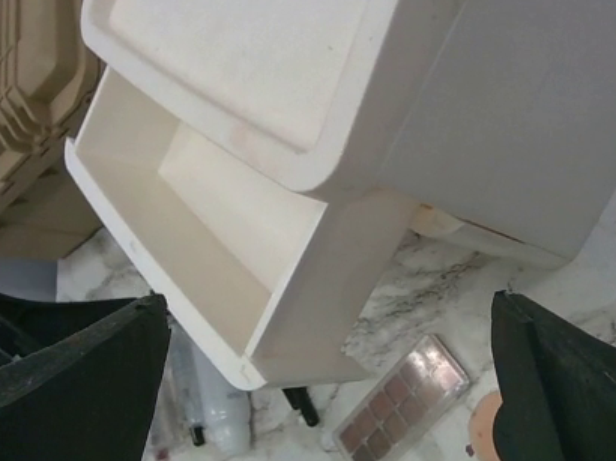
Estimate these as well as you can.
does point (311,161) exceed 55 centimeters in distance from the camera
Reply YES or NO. NO.
